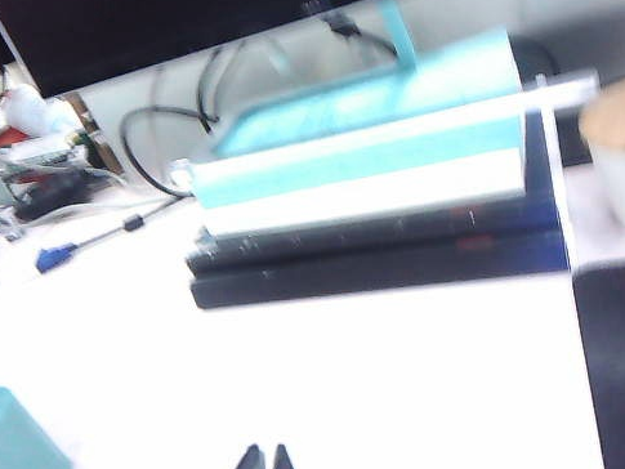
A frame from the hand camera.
The distance between the lens and the point at (41, 411) is 44.8 cm.
Between the point at (324, 25) and the point at (460, 402), the lens is nearest to the point at (460, 402).
From the lens, the point at (26, 192) is about 82.3 cm away.
